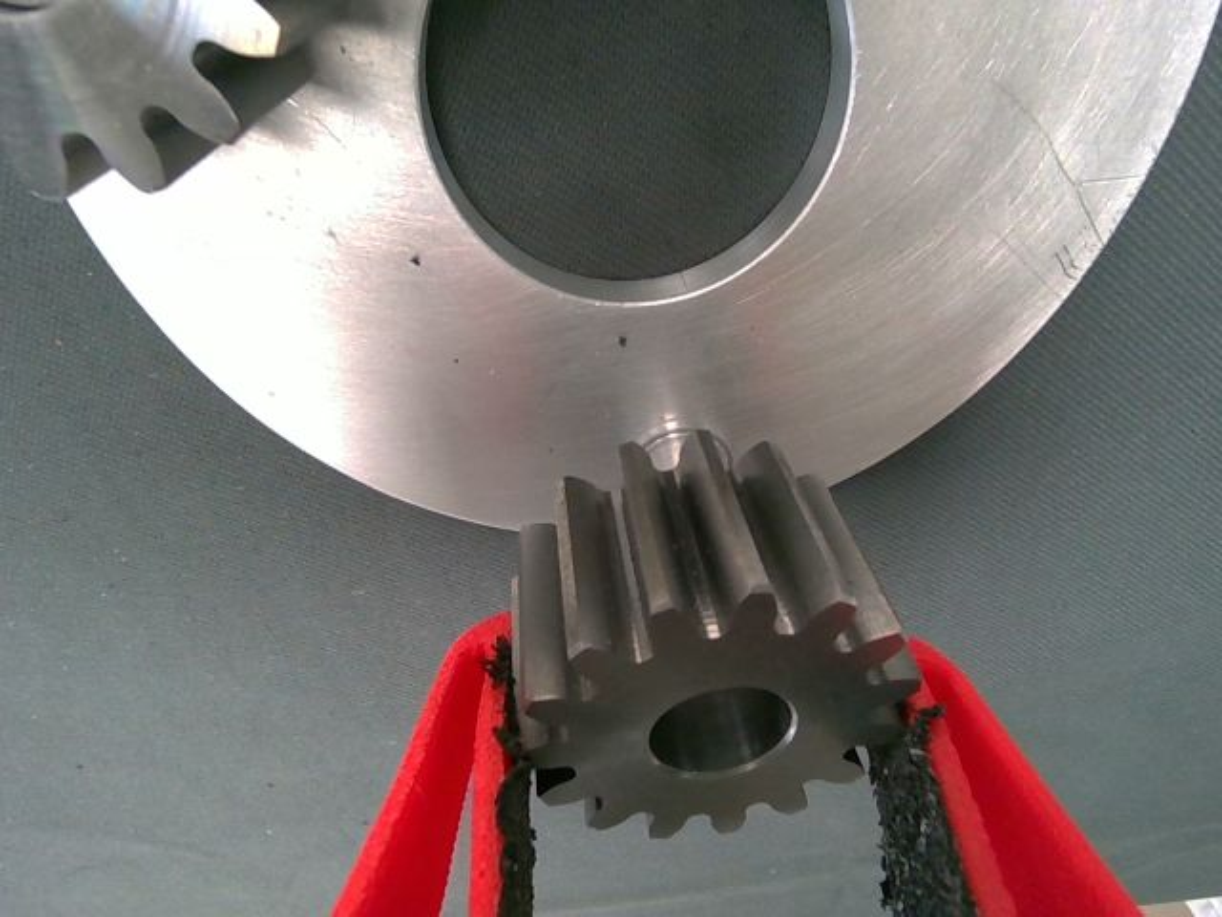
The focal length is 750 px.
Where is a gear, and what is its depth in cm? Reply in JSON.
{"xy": [711, 650], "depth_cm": 6.8}
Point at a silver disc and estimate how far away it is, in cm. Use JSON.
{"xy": [316, 266], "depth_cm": 9.2}
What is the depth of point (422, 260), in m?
0.093
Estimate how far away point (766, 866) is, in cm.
22.2
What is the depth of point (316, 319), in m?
0.096
